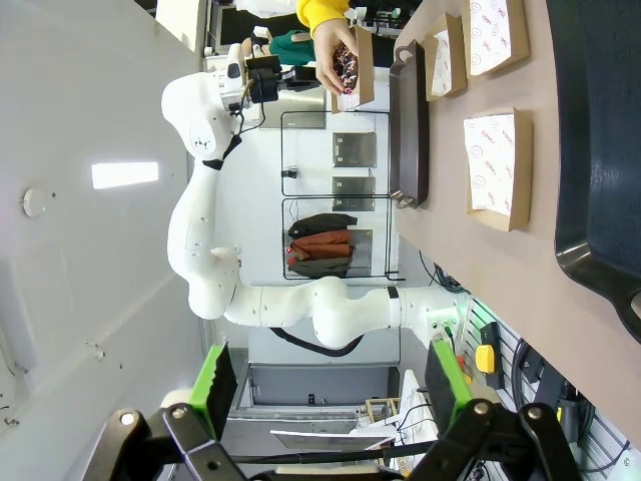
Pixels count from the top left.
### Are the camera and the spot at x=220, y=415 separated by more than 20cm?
No.

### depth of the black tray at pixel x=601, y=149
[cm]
23.9cm.

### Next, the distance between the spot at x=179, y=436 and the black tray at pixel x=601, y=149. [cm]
34.8cm.

